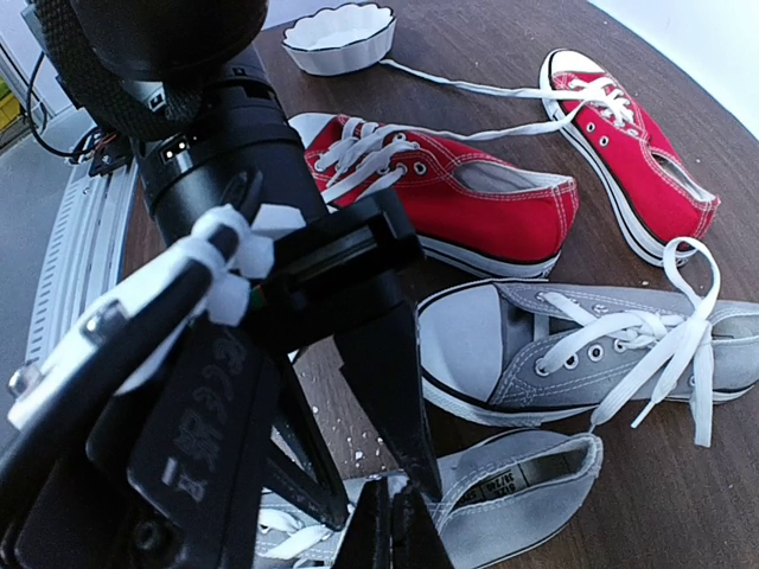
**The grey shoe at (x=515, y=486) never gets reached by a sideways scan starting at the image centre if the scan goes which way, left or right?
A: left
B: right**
A

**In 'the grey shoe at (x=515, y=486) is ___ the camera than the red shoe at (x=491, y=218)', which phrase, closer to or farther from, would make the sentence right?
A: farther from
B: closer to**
B

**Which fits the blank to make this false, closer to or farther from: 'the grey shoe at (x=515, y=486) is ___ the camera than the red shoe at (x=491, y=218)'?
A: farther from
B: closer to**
A

